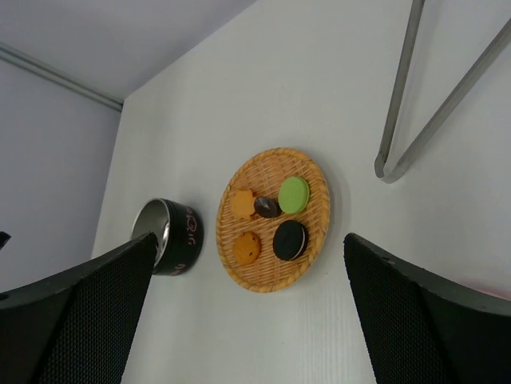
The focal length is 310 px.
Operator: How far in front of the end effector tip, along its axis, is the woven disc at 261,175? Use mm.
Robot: 205 mm ahead.
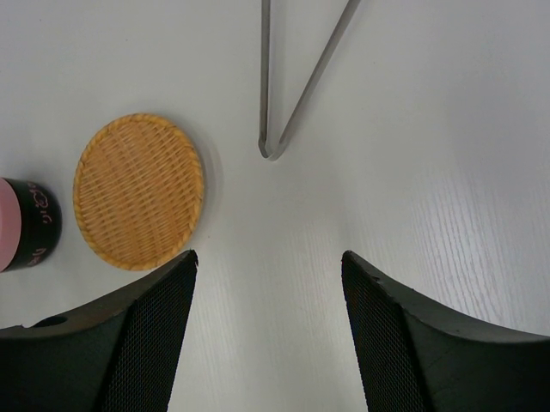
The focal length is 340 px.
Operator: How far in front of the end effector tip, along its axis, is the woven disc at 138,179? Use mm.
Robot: 197 mm ahead.
